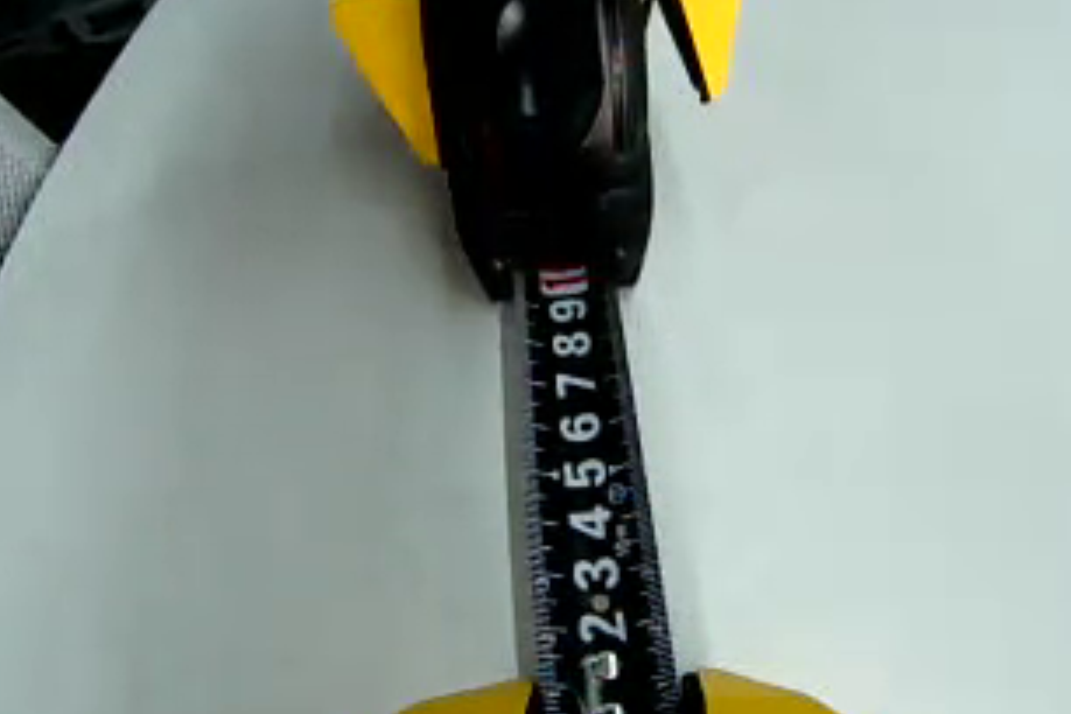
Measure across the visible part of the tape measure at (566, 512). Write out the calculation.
Actual size ≈ 2.3 cm
Endpoints: (522, 520), (646, 500)
Size in the image = √((646 - 522)² + (520 - 500)²) = 126 px
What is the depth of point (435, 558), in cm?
14.2
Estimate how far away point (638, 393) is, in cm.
16.4
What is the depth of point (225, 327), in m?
0.178
